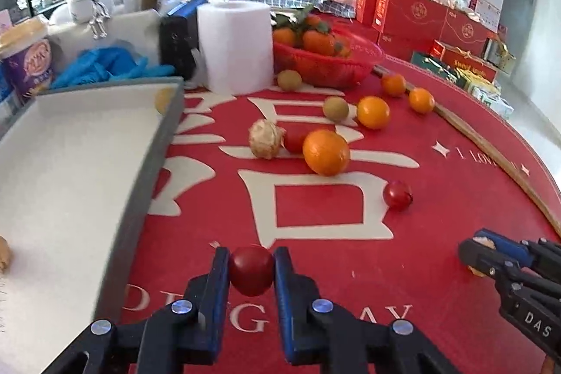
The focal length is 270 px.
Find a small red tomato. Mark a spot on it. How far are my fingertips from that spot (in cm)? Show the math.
Where the fingertips would meet: at (249, 258), depth ≈ 13.1 cm
Small red tomato: at (250, 270), depth ≈ 10.6 cm
Ahead = object depth − fingertip depth = 10.6 − 13.1 = -2.5 cm
Right of the fingertips ≈ 0.1 cm
Down from the fingertips ≈ -0.1 cm
Straight-line distance = √(ahead² + right² + down²) = √((-2.5)² + 0.1² + (-0.1)²) = 2.5 cm
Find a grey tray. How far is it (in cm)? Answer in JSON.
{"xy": [152, 161], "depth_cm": 18.6}
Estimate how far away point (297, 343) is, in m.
0.066
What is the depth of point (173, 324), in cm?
6.8
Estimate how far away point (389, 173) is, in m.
0.214
